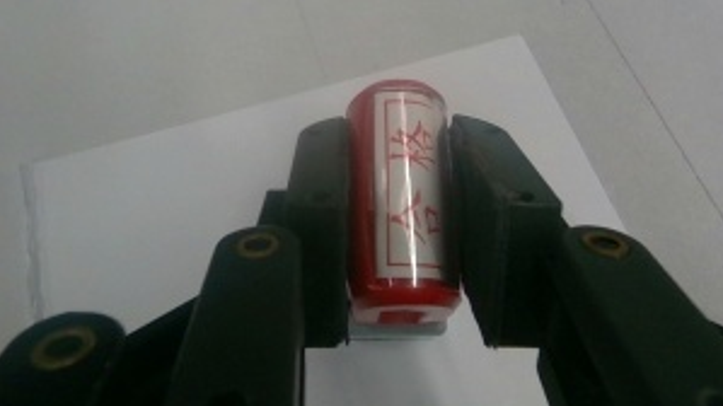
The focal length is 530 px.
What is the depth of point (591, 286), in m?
0.06
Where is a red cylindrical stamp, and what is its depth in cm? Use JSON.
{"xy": [405, 271], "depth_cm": 8.5}
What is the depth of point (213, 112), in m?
0.15
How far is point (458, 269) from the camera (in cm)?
8.8
